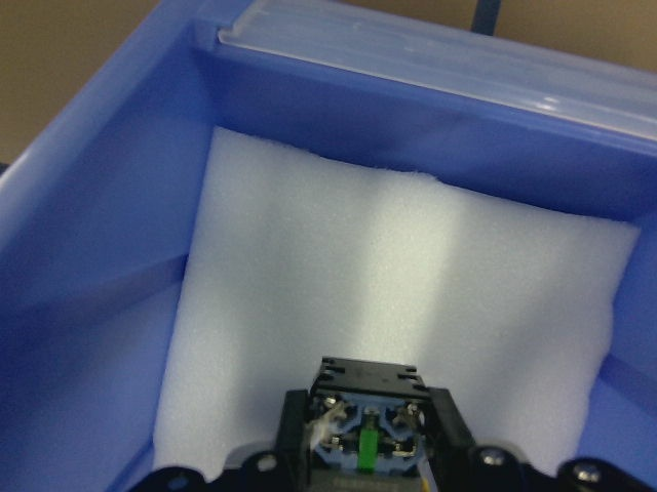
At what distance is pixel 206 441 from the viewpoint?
20.4 centimetres

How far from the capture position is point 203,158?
185 millimetres

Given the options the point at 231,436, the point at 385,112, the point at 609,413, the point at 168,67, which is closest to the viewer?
the point at 168,67

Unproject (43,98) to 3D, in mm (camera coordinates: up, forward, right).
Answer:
(68, 220, -133)

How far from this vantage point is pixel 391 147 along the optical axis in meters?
0.178

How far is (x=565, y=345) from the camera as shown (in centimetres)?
19.4

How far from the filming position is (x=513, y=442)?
0.646 feet

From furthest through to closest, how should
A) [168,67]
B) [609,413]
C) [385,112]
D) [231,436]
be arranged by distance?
[231,436] → [609,413] → [385,112] → [168,67]

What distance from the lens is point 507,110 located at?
0.487ft

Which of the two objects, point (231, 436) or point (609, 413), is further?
point (231, 436)

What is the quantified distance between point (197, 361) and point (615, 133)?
0.573 ft

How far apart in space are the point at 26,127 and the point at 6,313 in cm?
16.3

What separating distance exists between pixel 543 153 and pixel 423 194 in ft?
0.153

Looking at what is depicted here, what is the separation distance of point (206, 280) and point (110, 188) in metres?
0.077

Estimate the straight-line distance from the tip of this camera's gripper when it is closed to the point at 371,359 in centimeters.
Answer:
4.0

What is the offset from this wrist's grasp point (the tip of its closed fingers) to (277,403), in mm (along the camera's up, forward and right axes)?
(-9, 42, -34)

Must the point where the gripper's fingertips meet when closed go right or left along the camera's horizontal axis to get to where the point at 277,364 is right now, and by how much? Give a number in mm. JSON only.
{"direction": "left", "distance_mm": 34}

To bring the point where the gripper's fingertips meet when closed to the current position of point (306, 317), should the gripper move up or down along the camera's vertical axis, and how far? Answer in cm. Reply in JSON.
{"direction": "up", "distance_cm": 2.8}

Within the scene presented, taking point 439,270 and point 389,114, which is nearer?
point 389,114

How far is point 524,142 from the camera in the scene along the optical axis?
15.9 centimetres

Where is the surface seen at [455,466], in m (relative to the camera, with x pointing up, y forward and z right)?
(-0.055, 0.119, 0.031)

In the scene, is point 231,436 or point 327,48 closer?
point 327,48

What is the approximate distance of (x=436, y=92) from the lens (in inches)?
5.84

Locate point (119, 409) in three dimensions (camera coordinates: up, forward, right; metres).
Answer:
(-0.057, 0.165, -0.073)

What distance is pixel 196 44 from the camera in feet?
0.487

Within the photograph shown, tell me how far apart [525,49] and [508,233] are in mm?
68

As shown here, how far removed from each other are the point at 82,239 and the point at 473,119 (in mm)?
119
